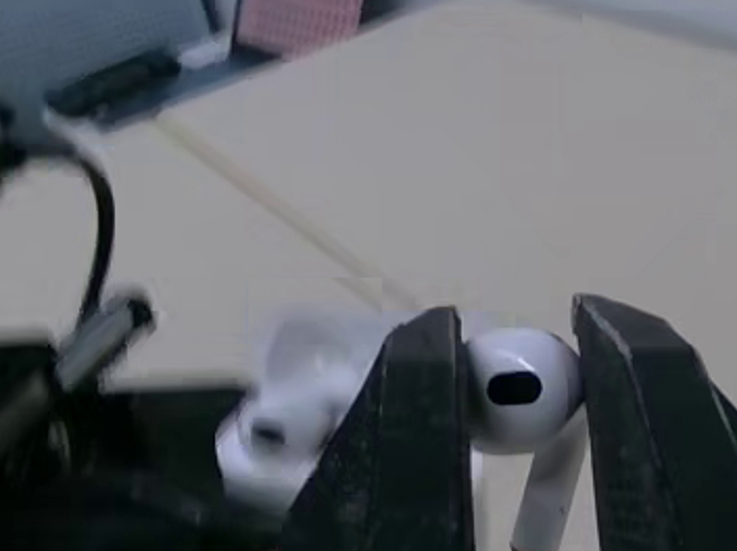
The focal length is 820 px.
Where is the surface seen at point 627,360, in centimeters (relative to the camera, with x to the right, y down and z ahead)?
(2.5, 0.8, 7.7)

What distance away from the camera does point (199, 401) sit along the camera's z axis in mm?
189

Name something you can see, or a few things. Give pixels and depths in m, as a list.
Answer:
- small white glossy earbud (516, 391): 0.094 m

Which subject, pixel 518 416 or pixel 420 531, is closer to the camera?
pixel 420 531

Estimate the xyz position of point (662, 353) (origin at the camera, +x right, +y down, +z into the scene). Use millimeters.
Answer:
(29, 8, 76)

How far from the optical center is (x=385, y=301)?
1.537 feet

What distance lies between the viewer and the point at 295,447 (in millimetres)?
152

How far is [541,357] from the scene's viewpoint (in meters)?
0.093

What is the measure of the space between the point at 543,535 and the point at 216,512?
0.069m

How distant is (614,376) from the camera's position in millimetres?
79

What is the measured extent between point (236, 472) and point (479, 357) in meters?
0.077

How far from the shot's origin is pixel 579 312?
0.093 m

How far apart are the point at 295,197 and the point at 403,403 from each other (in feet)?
1.713

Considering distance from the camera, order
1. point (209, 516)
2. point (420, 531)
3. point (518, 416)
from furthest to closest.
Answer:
point (209, 516) → point (518, 416) → point (420, 531)

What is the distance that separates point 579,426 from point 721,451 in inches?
1.33

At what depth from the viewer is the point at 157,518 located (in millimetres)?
156

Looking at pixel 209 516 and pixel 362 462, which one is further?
pixel 209 516

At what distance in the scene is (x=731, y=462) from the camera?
6.5cm
